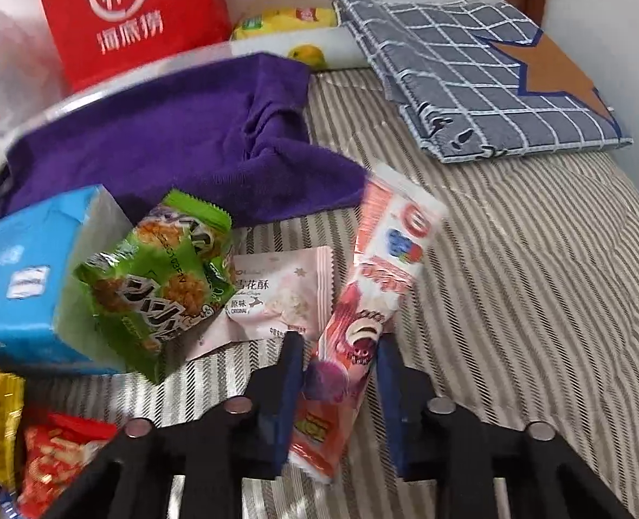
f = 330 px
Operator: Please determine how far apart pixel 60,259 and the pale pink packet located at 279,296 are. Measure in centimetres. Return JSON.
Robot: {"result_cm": 10.4}
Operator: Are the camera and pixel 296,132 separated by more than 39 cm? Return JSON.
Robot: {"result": false}
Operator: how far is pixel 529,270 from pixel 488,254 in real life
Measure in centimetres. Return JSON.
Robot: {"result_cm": 2.6}
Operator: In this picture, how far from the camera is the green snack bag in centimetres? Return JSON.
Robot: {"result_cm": 12.3}
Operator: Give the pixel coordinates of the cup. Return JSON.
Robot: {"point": null}
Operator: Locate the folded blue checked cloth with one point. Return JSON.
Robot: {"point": [469, 68]}
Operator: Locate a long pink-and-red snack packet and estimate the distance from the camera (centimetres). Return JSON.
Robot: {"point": [377, 279], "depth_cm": 11.3}
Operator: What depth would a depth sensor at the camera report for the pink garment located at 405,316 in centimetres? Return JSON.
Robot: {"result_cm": null}
